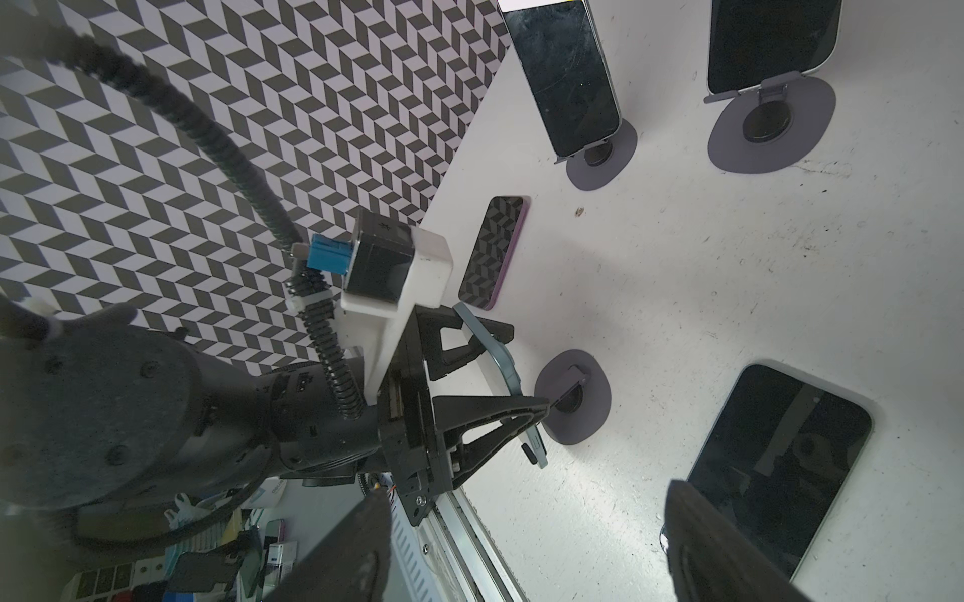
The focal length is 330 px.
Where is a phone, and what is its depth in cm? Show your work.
Pixel: (554, 36)
Edges: (528, 80), (602, 52)
Size in the image = √((602 - 528)² + (80 - 52)²) = 79 px
Physical size ≈ 6.9 cm
Depth = focal length × physical size / size in the image = 330 × 6.9 / 79 = 28.8 cm
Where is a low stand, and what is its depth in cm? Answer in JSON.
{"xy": [597, 164], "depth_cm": 38.6}
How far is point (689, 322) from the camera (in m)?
0.28
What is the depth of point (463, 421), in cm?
18.2
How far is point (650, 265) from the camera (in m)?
0.32
